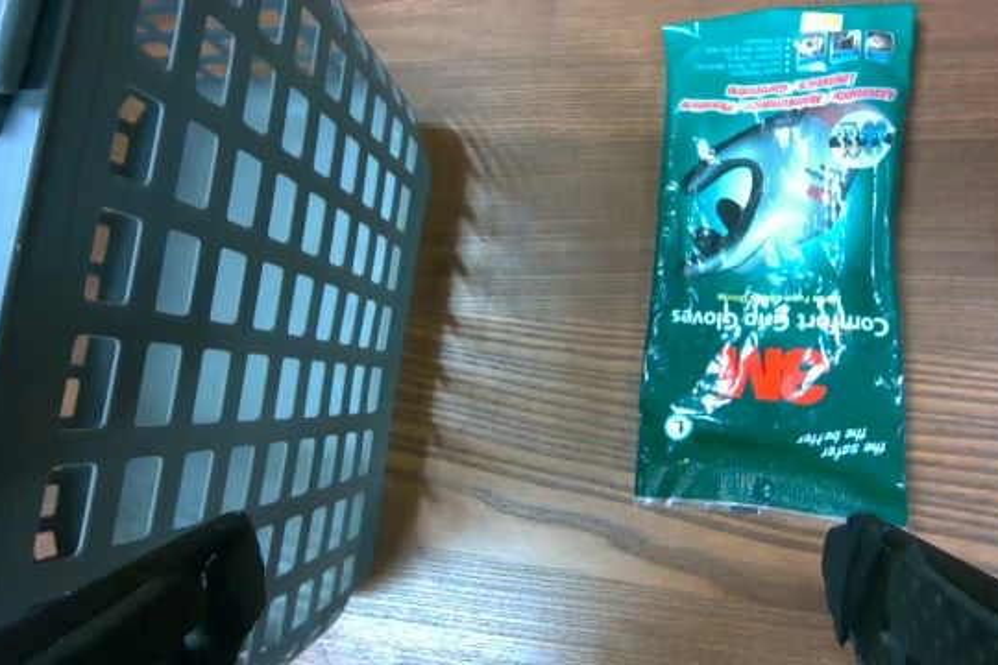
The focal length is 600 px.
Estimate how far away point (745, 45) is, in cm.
35.4
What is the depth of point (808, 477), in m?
0.321
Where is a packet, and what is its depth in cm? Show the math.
Location: (775, 362)
Edges: (656, 261), (893, 264)
Size in pixels = √((893 − 656)² + (264 − 261)²) = 237 px
Actual size ≈ 12.6 cm
Distance from the camera = focal length × actual size ÷ size in pixels = 600 × 12.6 ÷ 237 = 31.9 cm
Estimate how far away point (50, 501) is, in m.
0.159
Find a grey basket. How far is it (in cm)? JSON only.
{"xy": [204, 178], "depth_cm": 19.8}
